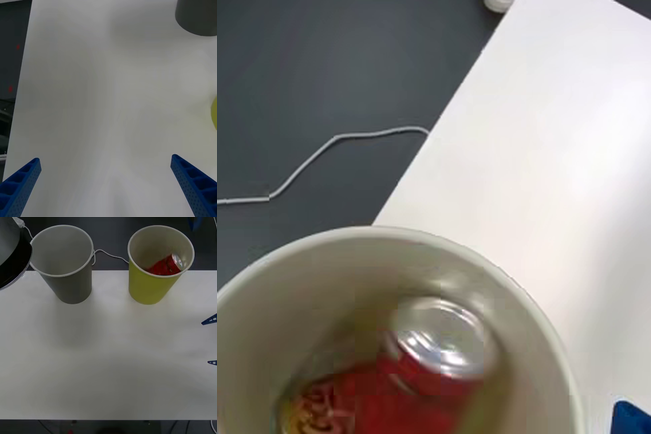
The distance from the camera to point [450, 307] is 34.1 cm.
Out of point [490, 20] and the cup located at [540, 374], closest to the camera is the cup located at [540, 374].
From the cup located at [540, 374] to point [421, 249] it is 9.9 cm.
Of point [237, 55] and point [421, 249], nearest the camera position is point [421, 249].
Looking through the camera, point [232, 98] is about 143.1 cm away.
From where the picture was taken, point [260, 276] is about 26.3 cm away.
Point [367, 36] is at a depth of 153.4 cm.
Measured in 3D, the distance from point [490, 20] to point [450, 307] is 138.9 cm.
